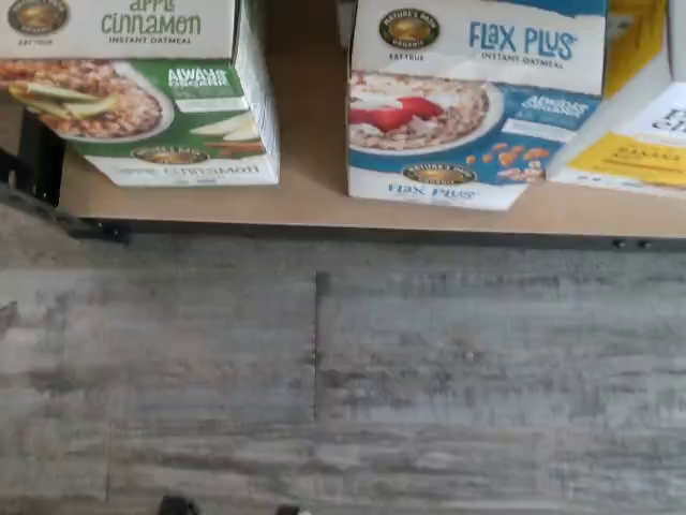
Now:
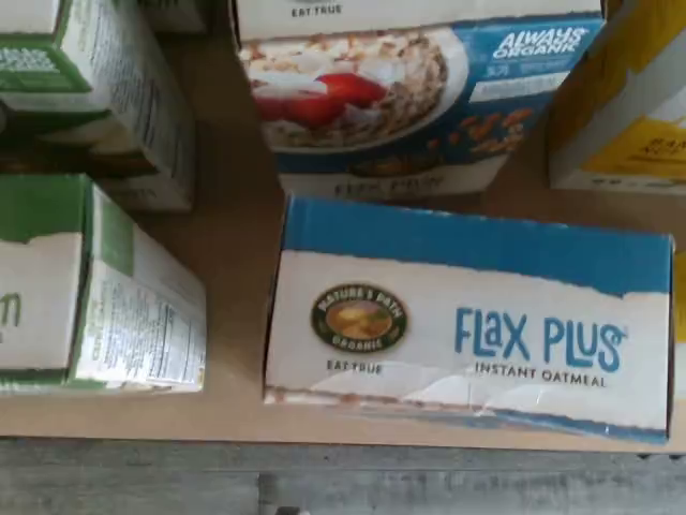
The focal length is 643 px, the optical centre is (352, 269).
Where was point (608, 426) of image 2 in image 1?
[563, 94]
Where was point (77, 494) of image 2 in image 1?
[176, 286]
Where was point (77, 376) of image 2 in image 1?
[235, 69]
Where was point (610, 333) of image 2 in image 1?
[566, 39]
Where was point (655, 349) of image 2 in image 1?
[594, 49]
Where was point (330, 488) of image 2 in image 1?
[371, 284]
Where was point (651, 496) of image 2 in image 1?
[626, 291]
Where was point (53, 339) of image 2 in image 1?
[221, 43]
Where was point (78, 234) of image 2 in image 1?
out of view
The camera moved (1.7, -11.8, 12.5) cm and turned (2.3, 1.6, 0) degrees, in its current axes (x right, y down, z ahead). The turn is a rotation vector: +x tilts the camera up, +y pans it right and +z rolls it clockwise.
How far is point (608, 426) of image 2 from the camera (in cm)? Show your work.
Same point in image 1: (563, 94)
Lens distortion: small
With the camera's turn undone = (563, 94) rotated by (-2.3, -1.6, 0) degrees = (541, 123)
Shift in y = 123 − 426 = -303 px
Pixels from centre = 123 − 269 = -146 px
Depth = (focal length × move down − pixels from centre × move ahead) ÷ shift = (643 × (-11.8) − (-146) × 12.5) ÷ (-303) = (-7587.4 − (-1825)) ÷ (-303) = -5762.4 ÷ (-303) = 19.0 cm
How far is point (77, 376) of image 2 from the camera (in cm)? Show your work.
Same point in image 1: (235, 69)
Lens distortion: small
With the camera's turn undone = (235, 69) rotated by (-2.3, -1.6, 0) degrees = (218, 96)
Shift in y = 96 − 376 = -280 px
Pixels from centre = 96 − 269 = -173 px
Depth = (focal length × move down − pixels from centre × move ahead) ÷ shift = (643 × (-11.8) − (-173) × 12.5) ÷ (-280) = (-7587.4 − (-2162.5)) ÷ (-280) = -5424.9 ÷ (-280) = 19.4 cm
